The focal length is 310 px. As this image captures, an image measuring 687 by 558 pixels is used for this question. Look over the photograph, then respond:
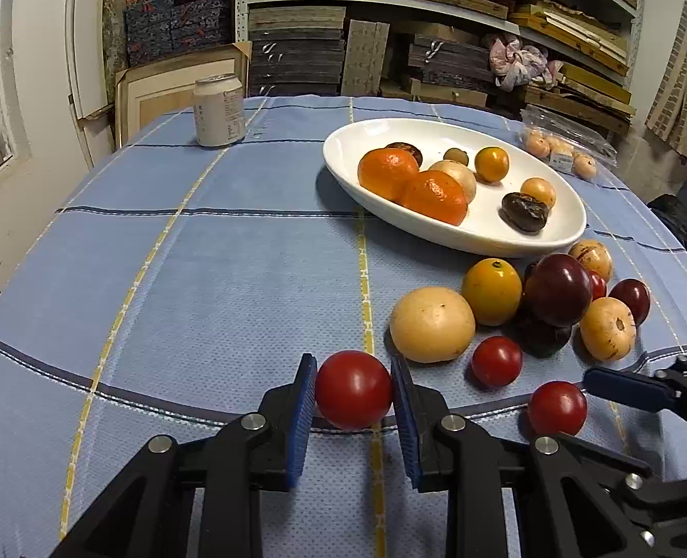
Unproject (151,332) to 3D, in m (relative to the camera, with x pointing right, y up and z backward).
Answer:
(-0.114, -0.031, -0.159)

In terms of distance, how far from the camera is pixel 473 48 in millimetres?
980

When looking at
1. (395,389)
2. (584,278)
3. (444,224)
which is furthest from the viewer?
(444,224)

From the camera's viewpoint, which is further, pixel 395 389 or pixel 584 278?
pixel 584 278

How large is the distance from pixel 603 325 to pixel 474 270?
9.6 cm

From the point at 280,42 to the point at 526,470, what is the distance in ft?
4.633

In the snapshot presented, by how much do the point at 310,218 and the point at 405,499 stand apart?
0.660 ft

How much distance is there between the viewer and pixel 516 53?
0.916m

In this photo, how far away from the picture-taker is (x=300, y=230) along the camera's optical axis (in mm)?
231

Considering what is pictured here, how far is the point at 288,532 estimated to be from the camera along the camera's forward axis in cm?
9.6

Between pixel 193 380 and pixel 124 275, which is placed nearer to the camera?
pixel 193 380

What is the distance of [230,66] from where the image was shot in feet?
3.173

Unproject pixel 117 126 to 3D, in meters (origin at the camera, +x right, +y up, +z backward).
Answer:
(-1.028, 0.690, -1.017)

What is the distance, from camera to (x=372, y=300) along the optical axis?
0.612 feet

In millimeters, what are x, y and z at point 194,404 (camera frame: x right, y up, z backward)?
(-74, -61, -133)

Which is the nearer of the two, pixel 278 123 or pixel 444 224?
pixel 444 224

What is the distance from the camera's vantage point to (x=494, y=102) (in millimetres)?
1149

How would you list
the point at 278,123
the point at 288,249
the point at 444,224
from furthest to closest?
1. the point at 278,123
2. the point at 288,249
3. the point at 444,224

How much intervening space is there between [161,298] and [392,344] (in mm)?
146

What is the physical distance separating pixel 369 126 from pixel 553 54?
56.03 inches

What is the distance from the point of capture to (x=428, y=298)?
0.151m

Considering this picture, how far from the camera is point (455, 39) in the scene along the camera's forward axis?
986 mm

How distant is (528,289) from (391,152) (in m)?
0.142
